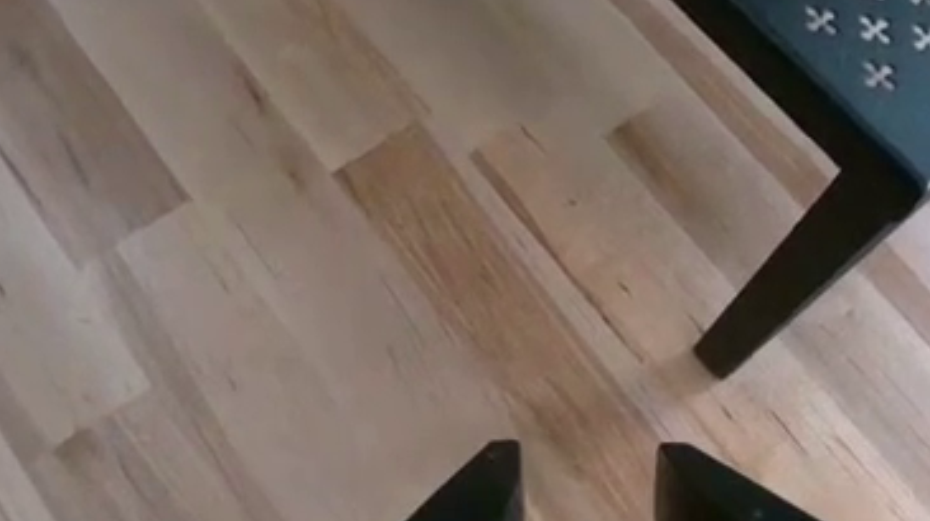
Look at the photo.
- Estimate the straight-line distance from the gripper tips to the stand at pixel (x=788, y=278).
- The gap is 12.3 cm.
